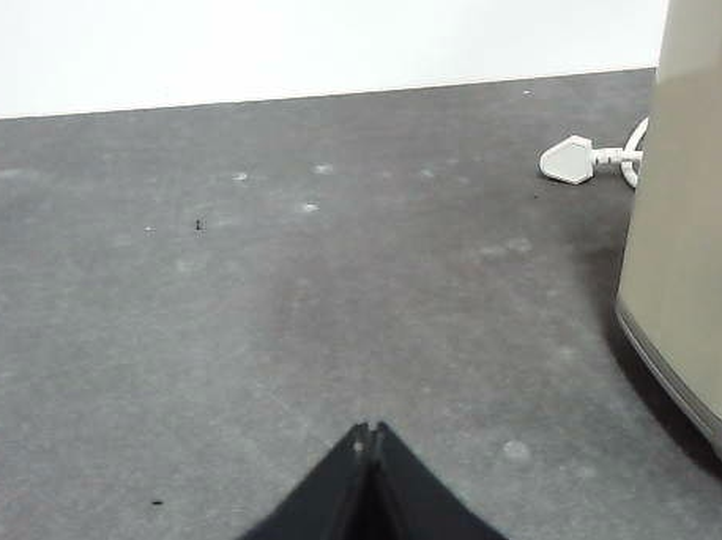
- the point at 27,281 observed depth (millimeters): 434
- the point at 391,504 observed depth (millimeters): 96
- the point at 107,413 distance from lens (millimeters): 324
- the point at 691,273 camera distance (millimeters): 268
- larger camera distance the point at 459,71 or the point at 344,532: point at 459,71
- camera range to the point at 286,81 (millimeters): 747
